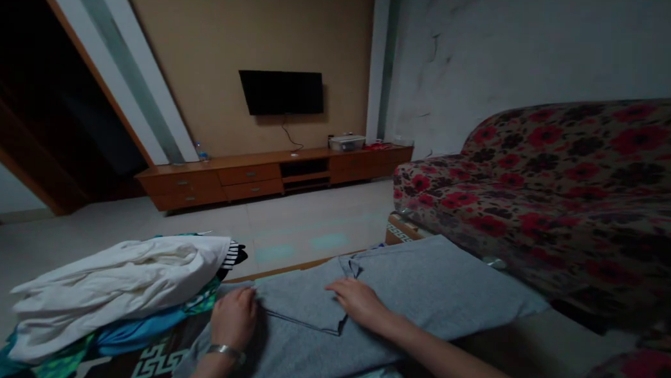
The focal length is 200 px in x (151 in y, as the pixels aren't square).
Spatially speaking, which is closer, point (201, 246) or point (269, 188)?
point (201, 246)

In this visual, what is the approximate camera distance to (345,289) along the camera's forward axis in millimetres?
361

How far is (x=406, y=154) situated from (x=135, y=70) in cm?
251.2

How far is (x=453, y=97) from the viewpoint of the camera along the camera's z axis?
1868 mm

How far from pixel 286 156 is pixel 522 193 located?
1785 millimetres

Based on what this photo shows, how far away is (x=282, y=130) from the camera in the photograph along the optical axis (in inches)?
82.02

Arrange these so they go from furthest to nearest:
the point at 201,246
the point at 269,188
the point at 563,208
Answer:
the point at 269,188 → the point at 563,208 → the point at 201,246

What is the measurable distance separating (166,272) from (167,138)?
1780mm

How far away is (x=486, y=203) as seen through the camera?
970 mm

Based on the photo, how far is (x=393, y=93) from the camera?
7.549 ft

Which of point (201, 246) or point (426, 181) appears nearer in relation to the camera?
point (201, 246)

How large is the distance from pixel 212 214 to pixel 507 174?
7.638 feet

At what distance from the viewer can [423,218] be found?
1.278 meters

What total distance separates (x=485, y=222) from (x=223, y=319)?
106.3 cm

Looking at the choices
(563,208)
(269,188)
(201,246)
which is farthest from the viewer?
(269,188)

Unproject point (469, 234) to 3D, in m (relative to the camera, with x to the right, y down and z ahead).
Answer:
(0.656, 0.296, 0.996)

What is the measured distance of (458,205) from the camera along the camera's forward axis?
102.9 centimetres

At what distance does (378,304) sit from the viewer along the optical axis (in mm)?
322

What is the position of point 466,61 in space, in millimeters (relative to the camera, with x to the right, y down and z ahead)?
(981, -1265, 1648)

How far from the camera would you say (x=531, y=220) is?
828 mm

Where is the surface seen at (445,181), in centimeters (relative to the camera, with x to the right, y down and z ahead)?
(67.1, -5.9, 126.8)

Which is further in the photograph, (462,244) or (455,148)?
(455,148)

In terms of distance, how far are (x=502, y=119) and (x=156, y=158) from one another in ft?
8.633
